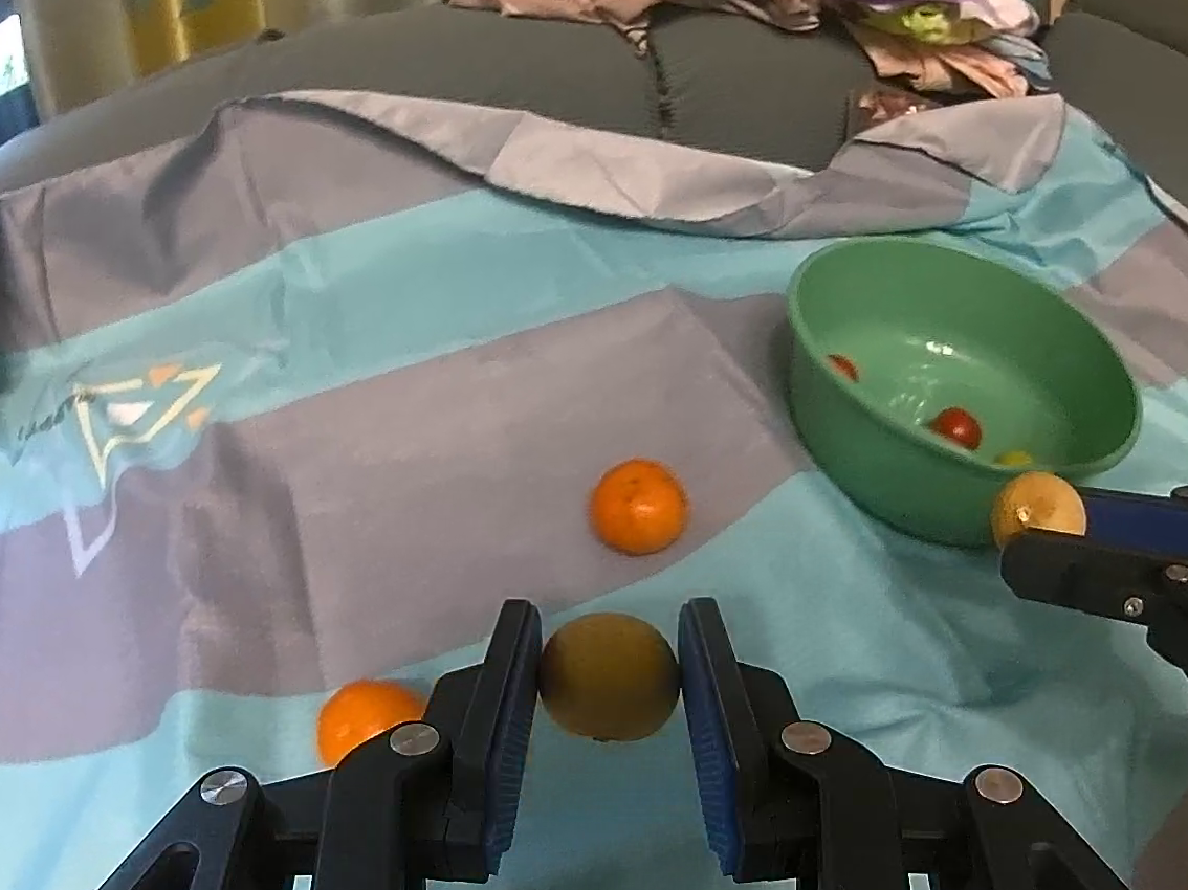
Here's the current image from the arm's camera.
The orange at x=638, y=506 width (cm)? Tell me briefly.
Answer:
The orange at x=638, y=506 is roughly 4 centimetres across.
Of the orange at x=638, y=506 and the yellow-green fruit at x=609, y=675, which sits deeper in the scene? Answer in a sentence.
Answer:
Between the orange at x=638, y=506 and the yellow-green fruit at x=609, y=675, the object deeper in the scene is the orange.
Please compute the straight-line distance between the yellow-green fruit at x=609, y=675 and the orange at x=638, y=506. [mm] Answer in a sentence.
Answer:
The segment joining the yellow-green fruit at x=609, y=675 and the orange at x=638, y=506 has a length of 164 millimetres.
